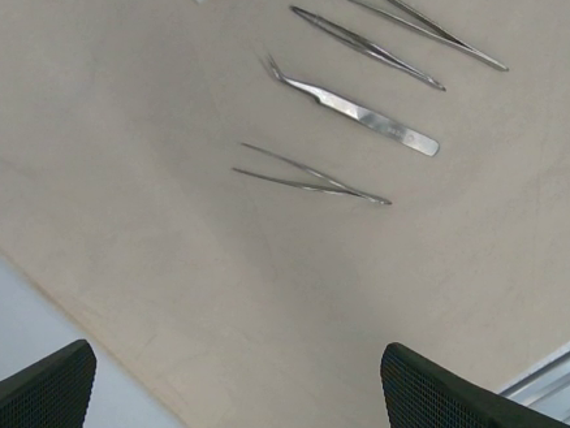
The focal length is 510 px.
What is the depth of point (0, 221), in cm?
32.5
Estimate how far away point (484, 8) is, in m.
0.286
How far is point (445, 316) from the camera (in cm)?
35.6
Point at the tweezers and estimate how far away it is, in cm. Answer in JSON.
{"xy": [354, 111], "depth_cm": 30.5}
